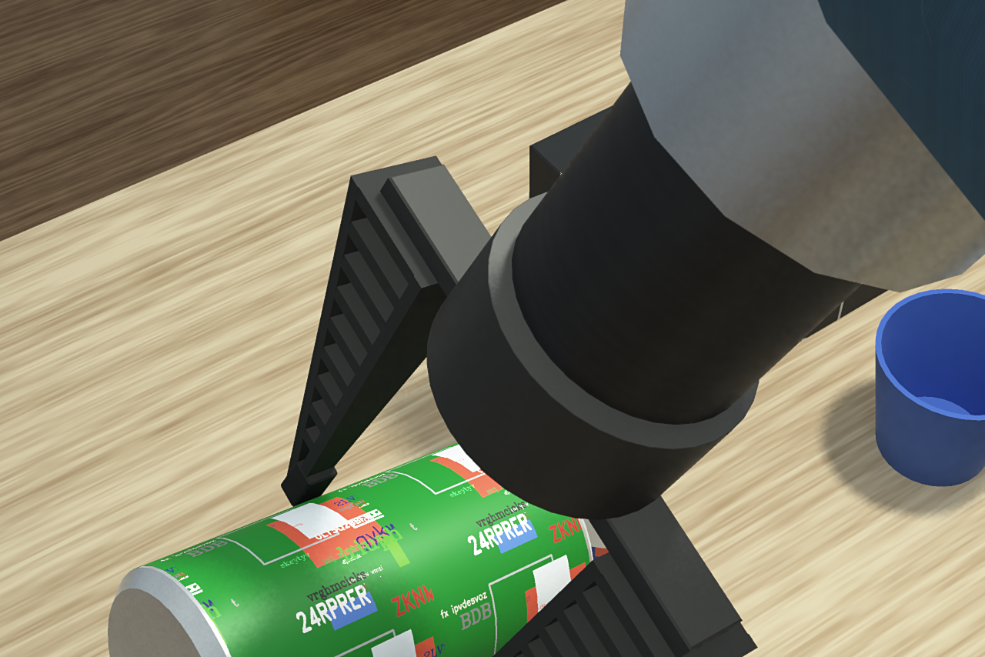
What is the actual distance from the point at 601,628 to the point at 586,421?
5.8 cm

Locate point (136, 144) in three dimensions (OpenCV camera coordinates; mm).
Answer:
(-552, -286, 2367)

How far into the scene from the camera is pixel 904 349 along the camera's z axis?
0.82 meters

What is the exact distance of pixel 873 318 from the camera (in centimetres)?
89.3

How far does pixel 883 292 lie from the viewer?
2.970ft

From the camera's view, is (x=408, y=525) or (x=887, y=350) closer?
(x=408, y=525)

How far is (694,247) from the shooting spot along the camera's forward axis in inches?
10.09

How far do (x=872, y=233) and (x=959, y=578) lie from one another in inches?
23.37

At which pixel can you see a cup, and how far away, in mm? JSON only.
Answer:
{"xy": [939, 375], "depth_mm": 840}

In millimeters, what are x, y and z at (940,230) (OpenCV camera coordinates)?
(68, -15, 232)

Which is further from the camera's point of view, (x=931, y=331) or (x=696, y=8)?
(x=931, y=331)

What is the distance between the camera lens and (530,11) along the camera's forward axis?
8.418 ft

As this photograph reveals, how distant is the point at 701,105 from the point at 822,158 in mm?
21

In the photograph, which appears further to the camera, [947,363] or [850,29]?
[947,363]

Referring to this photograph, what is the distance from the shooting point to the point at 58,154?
7.729 feet

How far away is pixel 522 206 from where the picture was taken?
12.33 inches

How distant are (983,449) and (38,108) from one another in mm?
1955

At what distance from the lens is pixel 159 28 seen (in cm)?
255.2
